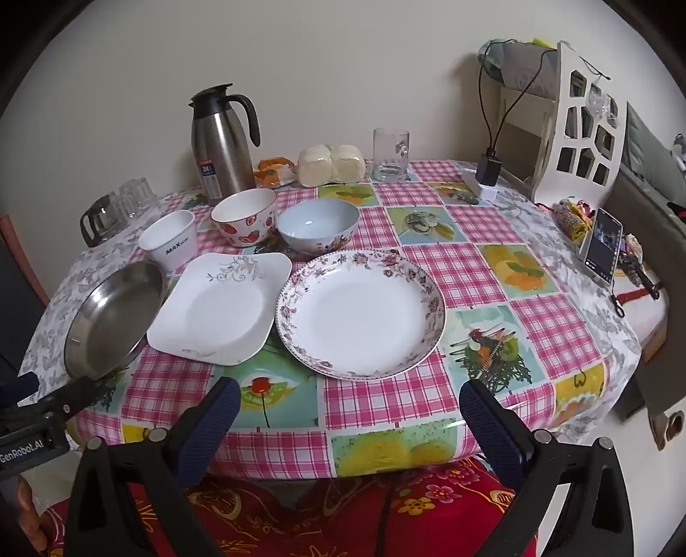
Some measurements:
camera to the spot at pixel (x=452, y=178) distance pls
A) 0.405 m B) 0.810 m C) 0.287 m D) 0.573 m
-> D)
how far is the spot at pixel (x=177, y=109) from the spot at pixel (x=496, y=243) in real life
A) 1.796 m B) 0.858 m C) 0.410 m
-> B)
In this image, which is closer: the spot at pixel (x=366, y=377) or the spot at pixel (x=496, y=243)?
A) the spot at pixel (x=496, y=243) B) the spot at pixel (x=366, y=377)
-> B)
